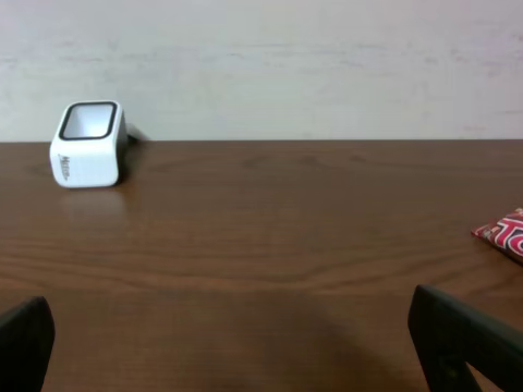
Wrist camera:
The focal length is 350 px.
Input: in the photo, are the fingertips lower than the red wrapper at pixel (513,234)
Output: Yes
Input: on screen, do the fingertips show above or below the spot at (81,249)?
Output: Below
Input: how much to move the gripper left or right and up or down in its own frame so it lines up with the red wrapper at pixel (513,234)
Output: Right: 0.29 meters, then down: 0.11 meters
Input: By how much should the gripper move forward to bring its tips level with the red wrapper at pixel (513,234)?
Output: 0.23 meters
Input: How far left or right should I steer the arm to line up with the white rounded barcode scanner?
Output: Left: 0.17 meters
